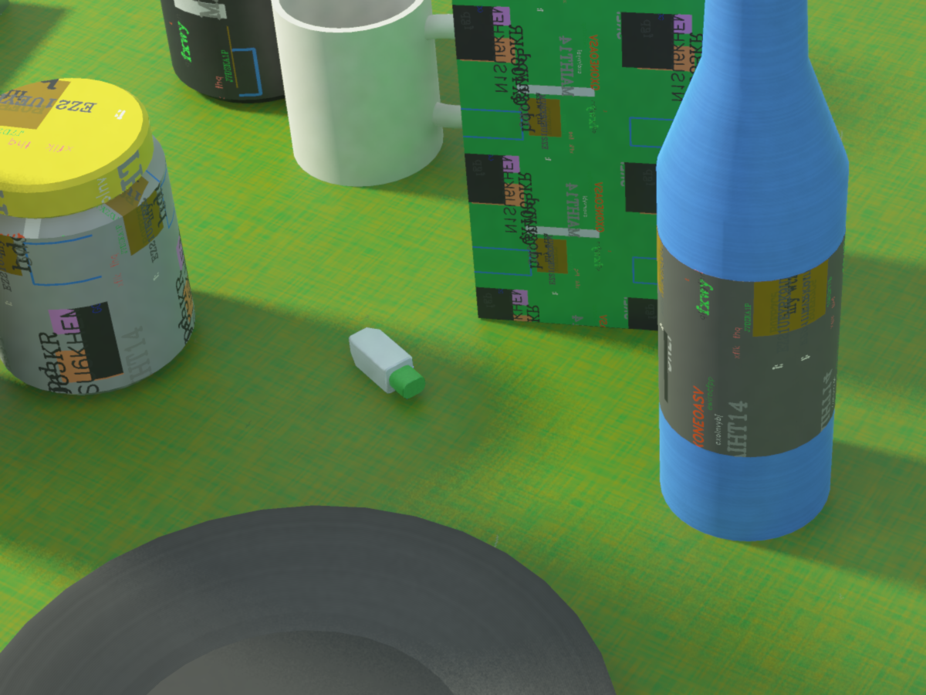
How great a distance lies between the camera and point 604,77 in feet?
2.47

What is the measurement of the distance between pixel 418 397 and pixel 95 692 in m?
0.18

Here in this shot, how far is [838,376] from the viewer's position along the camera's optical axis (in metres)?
0.80

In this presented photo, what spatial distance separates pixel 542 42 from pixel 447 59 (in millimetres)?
237

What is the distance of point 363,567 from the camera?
723 mm

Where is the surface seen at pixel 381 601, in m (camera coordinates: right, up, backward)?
(-0.027, -0.085, -0.715)

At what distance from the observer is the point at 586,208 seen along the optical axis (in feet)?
2.60

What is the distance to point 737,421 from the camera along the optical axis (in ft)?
2.30

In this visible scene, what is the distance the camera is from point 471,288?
2.798 feet

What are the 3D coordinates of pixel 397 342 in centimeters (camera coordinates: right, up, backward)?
(-2.6, 0.2, -83.0)

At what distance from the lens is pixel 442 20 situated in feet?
2.88

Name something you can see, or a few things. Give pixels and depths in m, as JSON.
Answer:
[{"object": "plug", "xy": [385, 363], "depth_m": 0.802}]

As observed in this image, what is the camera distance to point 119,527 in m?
0.76

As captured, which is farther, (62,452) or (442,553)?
(62,452)

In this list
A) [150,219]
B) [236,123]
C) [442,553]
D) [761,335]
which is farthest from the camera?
[236,123]

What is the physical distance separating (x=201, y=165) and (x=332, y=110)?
7.7 centimetres

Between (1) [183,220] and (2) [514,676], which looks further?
(1) [183,220]

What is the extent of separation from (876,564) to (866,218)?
7.62 inches
